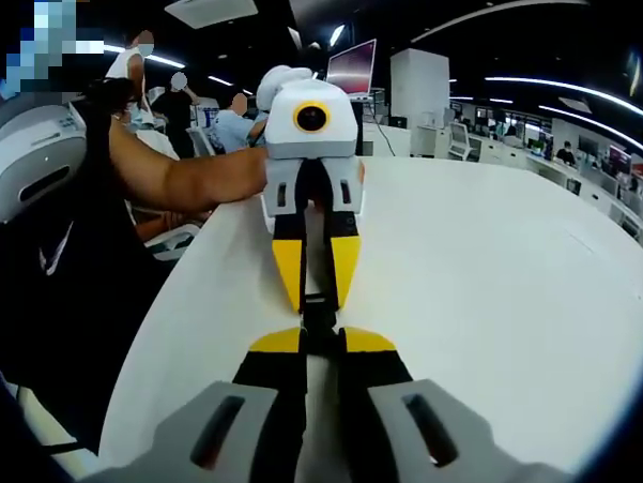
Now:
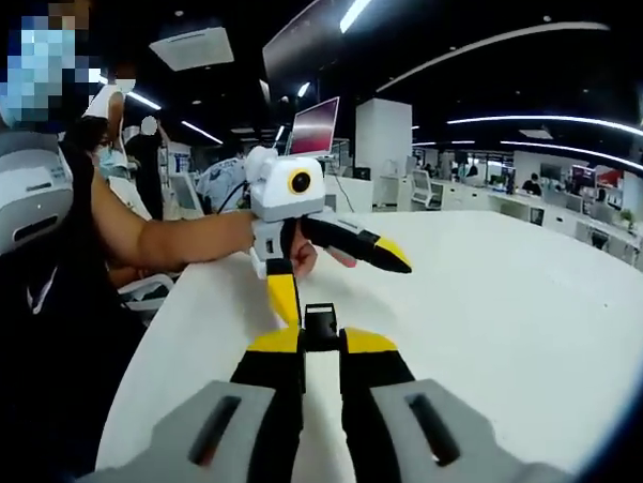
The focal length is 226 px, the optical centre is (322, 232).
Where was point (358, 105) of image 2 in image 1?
[393, 55]
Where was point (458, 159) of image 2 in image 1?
[496, 117]
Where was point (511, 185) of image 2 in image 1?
[549, 152]
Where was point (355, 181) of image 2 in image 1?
[392, 129]
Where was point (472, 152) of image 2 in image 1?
[510, 112]
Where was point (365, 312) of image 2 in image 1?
[418, 255]
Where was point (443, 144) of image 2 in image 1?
[481, 100]
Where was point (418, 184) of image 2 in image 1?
[456, 137]
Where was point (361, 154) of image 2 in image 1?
[397, 104]
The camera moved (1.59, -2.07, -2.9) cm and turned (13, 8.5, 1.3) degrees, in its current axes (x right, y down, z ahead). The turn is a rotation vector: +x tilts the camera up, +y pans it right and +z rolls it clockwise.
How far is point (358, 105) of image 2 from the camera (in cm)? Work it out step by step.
Same point in image 1: (393, 55)
Lens distortion: too large to triangulate
Depth by eye ≈ 497.4 cm
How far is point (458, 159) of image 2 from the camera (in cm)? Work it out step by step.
Same point in image 1: (496, 117)
Lens distortion: too large to triangulate
Depth by eye ≈ 444.2 cm
